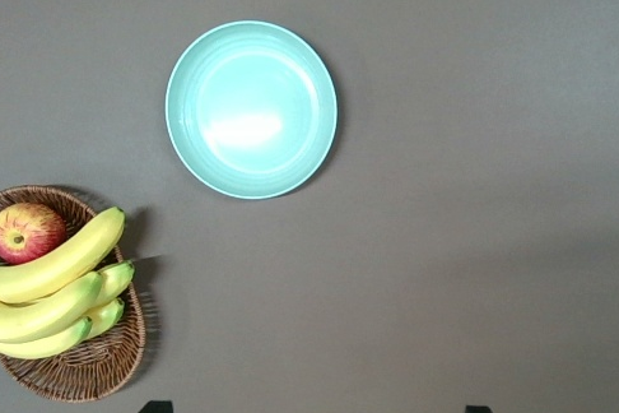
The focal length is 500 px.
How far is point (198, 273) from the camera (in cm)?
62.1
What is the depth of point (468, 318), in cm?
62.1
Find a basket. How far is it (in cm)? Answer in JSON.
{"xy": [96, 369], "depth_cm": 63.4}
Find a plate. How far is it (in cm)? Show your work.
Pixel: (251, 105)
Edges: (251, 21), (251, 198)
Apparent span = 198 - 21 = 177 px
True span ≈ 19.8 cm
Distance = focal length × true span / apparent span = 500 × 19.8 / 177 = 55.9 cm
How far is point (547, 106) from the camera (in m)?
0.57
